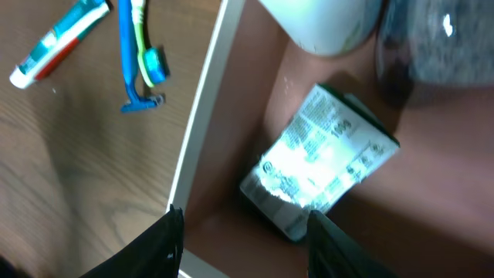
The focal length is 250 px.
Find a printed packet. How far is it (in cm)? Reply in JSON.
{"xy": [320, 167], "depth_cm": 14.4}
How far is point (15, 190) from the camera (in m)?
0.322
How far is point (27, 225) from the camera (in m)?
0.320
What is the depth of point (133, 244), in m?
0.066
